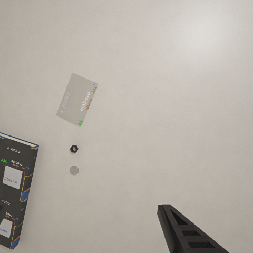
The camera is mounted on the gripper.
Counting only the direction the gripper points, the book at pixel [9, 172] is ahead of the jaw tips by 26.0 cm.
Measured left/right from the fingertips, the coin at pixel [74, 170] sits 4.5 cm left.
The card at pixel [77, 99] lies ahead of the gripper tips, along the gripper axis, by 28.3 cm.
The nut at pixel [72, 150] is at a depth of 37.8 cm.
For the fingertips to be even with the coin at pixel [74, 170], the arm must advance 25.0 cm.
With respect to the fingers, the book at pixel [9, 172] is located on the left.
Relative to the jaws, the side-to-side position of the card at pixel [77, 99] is 3.6 cm left.
